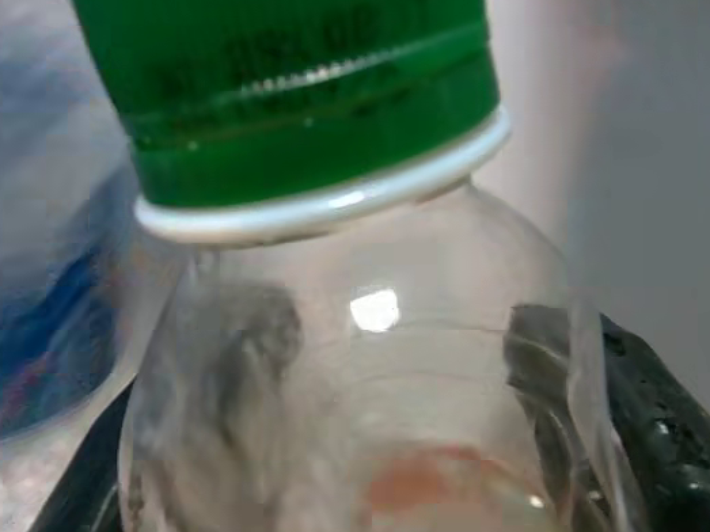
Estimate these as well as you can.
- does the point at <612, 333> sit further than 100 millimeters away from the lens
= No.
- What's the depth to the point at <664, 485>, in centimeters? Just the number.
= 6.1
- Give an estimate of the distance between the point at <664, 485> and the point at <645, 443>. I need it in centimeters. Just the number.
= 0.5
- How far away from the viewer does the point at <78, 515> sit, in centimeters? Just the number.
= 5.9
